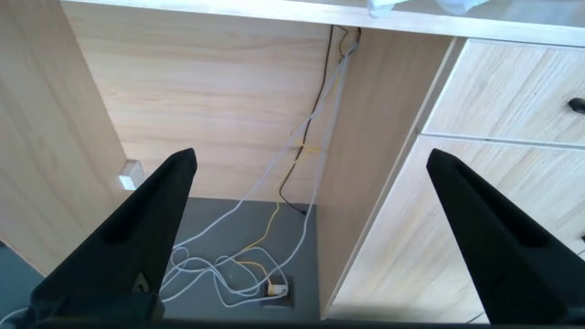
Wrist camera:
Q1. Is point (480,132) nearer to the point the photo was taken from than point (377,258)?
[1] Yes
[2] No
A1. 1

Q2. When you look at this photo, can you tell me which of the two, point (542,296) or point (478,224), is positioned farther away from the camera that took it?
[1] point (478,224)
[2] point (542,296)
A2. 1

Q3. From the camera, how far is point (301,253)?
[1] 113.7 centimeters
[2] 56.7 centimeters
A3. 1

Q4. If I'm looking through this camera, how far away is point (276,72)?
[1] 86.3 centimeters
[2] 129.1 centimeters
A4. 1

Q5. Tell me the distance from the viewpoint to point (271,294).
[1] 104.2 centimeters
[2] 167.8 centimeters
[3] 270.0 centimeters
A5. 1

